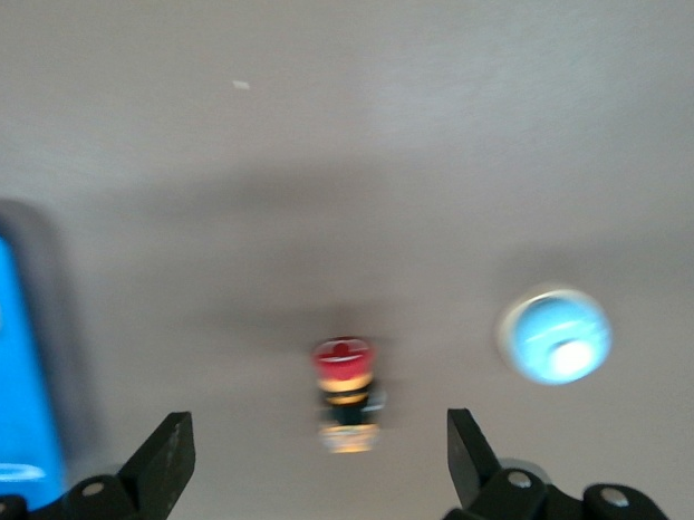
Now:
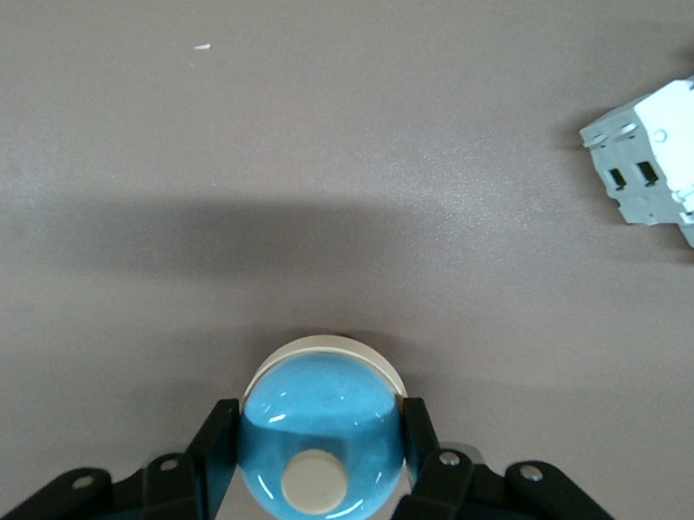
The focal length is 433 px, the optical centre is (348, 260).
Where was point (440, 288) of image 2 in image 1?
[659, 17]
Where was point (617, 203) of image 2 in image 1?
out of view
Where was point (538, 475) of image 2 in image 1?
on the gripper
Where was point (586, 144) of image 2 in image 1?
out of view
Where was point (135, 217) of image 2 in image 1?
[437, 24]
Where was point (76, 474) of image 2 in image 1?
on the gripper
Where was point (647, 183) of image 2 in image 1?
out of view
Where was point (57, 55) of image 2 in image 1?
out of view
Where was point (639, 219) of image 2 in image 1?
out of view
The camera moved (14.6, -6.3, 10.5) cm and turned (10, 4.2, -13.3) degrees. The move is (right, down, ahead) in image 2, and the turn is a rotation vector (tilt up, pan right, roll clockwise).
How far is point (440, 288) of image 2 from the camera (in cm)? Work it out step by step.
In image 1: (659, 17)
Lens distortion: small
Corrected for the turn = (659, 17) rotated by (-10, -4.2, 13.3) degrees = (630, 181)
Parallax in x = 630 − 440 = 190 px
Pixels from centre = 630 − 348 = 282 px
Depth = (focal length × move right − pixels from centre × move ahead) / parallax = (433 × 14.6 − 282 × 10.5) / 190 = (6321.8 − 2961) / 190 = 3360.8 / 190 = 17.7 cm
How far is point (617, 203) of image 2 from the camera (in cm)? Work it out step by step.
In image 1: out of view, so can't triangulate
Estimated depth ≈ 16.8 cm
